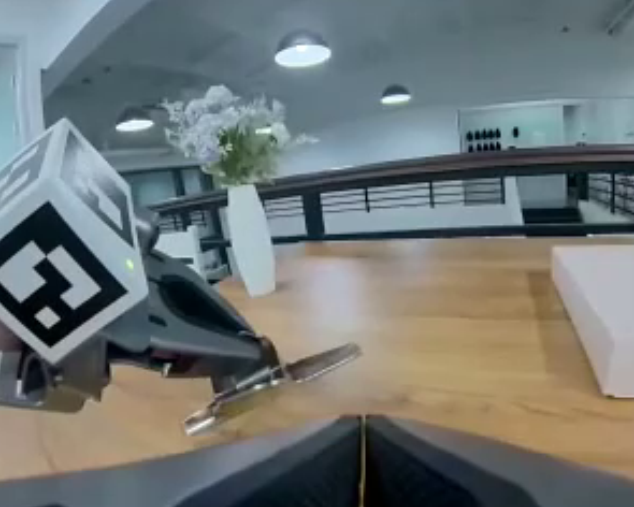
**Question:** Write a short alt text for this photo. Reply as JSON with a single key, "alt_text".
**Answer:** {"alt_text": "A dark gripper with a black-and-white marker cube over a wooden tabletop, with a vase of flowers and a railing behind it."}

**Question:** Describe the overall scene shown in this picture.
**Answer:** A wooden tabletop holds a white vase of pale flowers and a white, box-like object at the right edge. A dark gripper carrying a cube with black-and-white marker patterns reaches in from the left, and the jaws of another gripper show at the bottom. Behind the table are a dark railing and a bright indoor space with hanging lamps.

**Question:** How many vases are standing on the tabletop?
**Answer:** There is one vase on the tabletop.

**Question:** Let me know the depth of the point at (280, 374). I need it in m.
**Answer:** 0.231 meters

